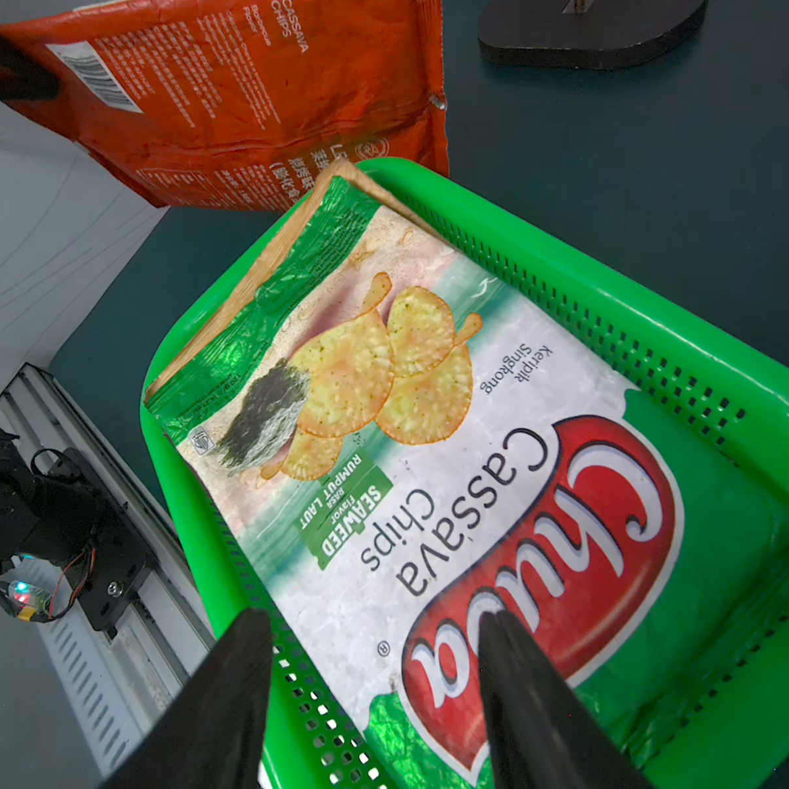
Prompt: Suppose you stand behind the camera facing the same way. Which shoulder, right or left, is the basket at [752, 406] farther from?
Response: left

Prompt: Which side edge, right or left, could the basket at [752, 406] reach with the shorter sideways trip?
Response: right

